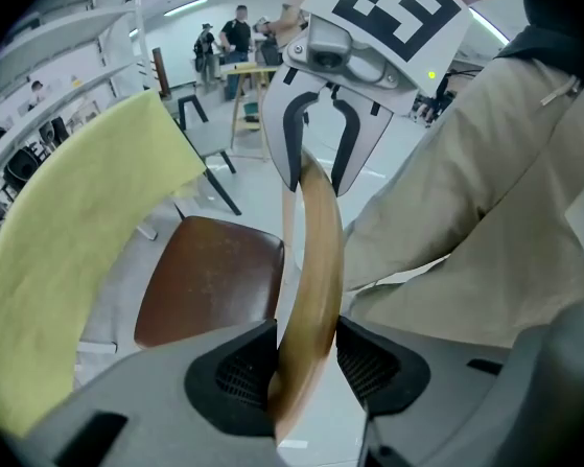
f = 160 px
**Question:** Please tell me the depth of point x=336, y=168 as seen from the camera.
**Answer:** 15 centimetres

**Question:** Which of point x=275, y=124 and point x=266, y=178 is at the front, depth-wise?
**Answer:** point x=275, y=124

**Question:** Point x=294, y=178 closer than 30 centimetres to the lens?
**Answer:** yes

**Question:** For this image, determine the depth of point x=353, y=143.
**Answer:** 13 centimetres

